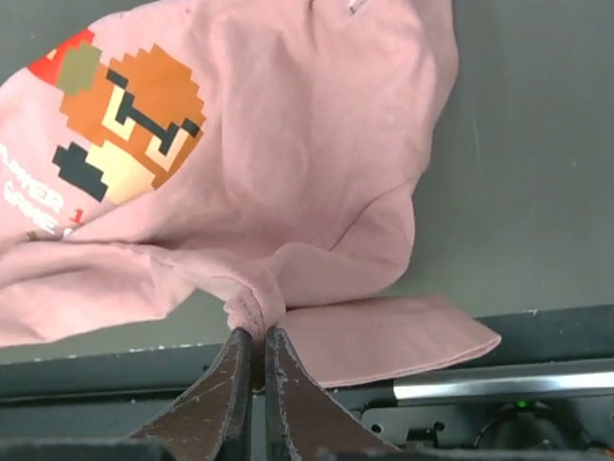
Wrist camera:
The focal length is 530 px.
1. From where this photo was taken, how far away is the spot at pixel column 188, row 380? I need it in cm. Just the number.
39.7
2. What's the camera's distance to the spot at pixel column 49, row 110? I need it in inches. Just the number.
12.9
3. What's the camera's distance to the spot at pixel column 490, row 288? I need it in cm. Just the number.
32.3
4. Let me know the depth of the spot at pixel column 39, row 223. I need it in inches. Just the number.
14.5
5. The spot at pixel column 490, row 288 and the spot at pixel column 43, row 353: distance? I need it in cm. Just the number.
34.7
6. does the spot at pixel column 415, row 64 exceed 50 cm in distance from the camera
no
